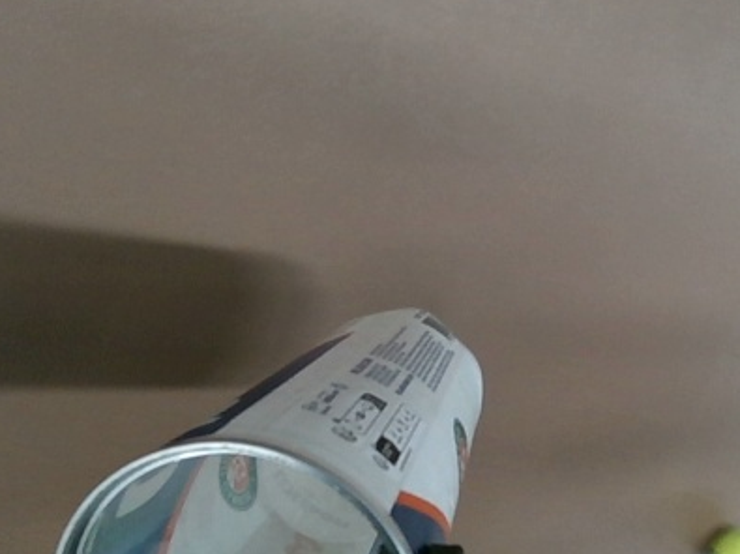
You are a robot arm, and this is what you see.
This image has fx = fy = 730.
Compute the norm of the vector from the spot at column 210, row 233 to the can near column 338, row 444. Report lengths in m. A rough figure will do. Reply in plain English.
About 0.22 m, straight-line.
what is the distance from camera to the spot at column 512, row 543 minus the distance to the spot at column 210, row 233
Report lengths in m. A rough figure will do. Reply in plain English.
It's 0.22 m deeper.
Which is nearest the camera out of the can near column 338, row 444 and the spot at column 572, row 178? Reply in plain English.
The can near column 338, row 444, it seems.
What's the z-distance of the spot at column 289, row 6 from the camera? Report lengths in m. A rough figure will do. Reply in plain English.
0.34 m or so.
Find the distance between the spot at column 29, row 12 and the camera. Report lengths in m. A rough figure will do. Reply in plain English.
I'd say 0.30 m.
